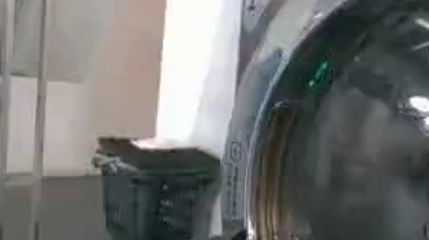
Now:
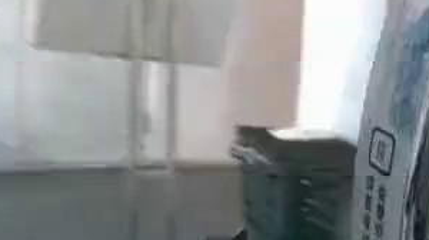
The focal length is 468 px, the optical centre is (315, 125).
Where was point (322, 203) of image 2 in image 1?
[178, 204]
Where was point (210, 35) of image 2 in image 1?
[77, 54]
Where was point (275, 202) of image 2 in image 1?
[138, 205]
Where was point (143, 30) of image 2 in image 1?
[13, 49]
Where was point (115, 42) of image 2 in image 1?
out of view
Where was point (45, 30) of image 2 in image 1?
out of view
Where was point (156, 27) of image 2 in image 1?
[25, 47]
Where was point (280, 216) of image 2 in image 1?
[143, 217]
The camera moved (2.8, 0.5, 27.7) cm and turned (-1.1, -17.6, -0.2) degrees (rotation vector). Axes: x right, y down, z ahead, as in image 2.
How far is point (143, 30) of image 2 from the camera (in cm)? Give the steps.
Match in image 1: (13, 49)
Lens distortion: too large to triangulate
Depth by eye ≈ 118.7 cm
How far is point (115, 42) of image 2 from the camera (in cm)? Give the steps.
Match in image 1: out of view, so can't triangulate
Depth by eye ≈ 116.2 cm
